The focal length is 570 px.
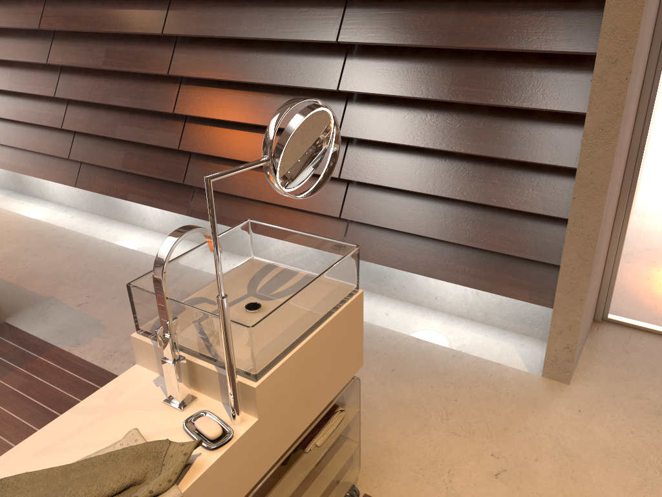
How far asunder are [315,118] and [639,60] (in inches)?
50.9

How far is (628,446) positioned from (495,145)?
3.65 feet

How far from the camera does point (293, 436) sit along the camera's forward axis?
127 centimetres

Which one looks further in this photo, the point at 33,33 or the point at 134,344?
the point at 33,33

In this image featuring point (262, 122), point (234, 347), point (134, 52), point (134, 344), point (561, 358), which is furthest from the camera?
point (134, 52)

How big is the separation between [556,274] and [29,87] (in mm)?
3207

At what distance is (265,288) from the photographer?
141 centimetres

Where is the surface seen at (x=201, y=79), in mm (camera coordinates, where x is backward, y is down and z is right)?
(-2853, -838, -645)

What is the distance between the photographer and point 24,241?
3398mm

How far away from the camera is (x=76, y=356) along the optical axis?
2.34 meters

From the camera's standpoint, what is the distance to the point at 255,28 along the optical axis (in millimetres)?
2482

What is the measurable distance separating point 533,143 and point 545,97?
0.17 meters

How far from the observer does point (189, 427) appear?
1.10 m

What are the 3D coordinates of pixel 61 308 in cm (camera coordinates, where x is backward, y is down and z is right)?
(-269, 28, -127)

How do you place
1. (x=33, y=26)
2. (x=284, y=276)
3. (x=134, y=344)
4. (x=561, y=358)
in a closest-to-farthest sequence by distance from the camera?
(x=134, y=344) < (x=284, y=276) < (x=561, y=358) < (x=33, y=26)

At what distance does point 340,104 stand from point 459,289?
0.99 metres

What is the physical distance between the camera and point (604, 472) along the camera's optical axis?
69.0 inches

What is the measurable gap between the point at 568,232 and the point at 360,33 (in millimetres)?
1083

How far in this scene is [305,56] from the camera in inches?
96.8

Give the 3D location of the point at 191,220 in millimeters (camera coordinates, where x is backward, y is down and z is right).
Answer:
(-3439, -165, -836)

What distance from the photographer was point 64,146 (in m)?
3.59

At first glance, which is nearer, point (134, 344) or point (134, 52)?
point (134, 344)

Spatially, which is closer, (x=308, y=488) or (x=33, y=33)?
(x=308, y=488)
